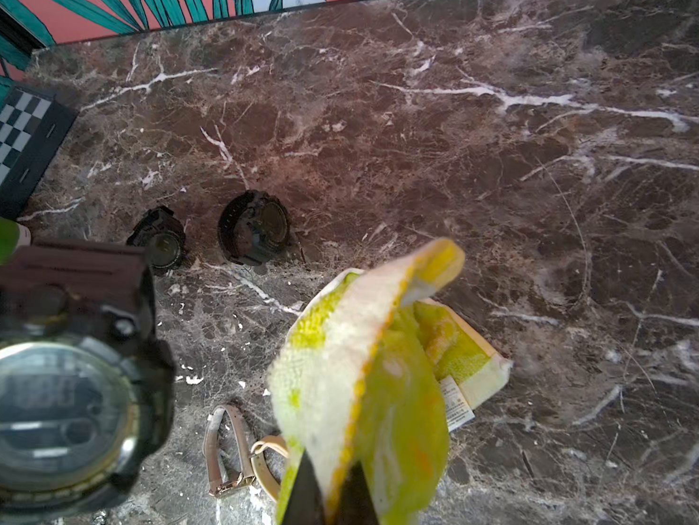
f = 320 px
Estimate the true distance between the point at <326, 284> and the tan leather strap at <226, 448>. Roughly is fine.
17 cm
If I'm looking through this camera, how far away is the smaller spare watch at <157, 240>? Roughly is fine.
33 cm
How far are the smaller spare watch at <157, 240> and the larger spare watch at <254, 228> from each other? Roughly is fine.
12 cm
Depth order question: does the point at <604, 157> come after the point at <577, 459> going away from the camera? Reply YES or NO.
YES
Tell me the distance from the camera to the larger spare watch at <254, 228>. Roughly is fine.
30 cm
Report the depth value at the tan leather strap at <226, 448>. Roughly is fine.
29 cm
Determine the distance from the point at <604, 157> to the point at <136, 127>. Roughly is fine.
56 cm
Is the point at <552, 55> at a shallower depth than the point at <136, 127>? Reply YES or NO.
YES
